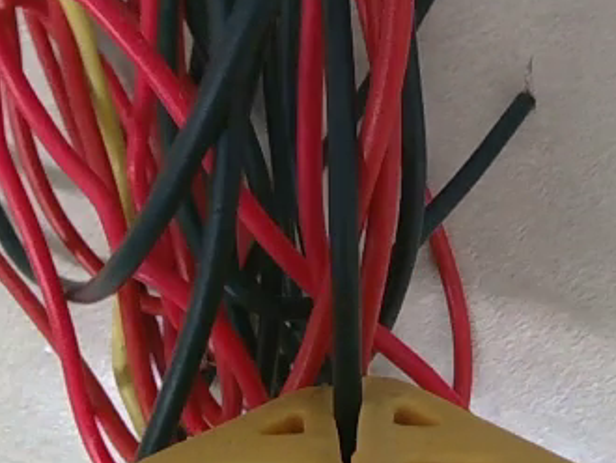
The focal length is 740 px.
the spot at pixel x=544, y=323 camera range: 12.7 centimetres.
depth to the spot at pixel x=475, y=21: 11.9 centimetres.
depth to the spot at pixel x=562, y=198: 12.2 centimetres.
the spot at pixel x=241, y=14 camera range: 7.4 centimetres.
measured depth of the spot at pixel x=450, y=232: 12.8 centimetres.
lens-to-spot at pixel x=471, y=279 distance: 12.9 centimetres.
